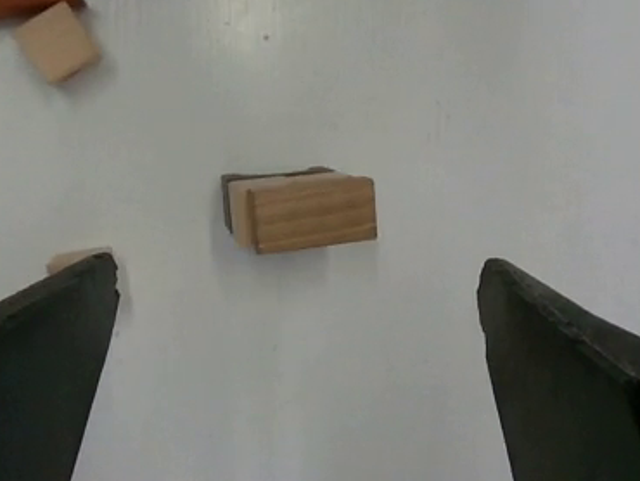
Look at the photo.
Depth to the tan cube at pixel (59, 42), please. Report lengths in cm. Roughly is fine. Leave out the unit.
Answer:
32
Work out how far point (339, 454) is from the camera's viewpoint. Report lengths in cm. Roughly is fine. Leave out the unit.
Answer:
43
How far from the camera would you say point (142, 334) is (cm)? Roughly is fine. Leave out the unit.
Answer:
38
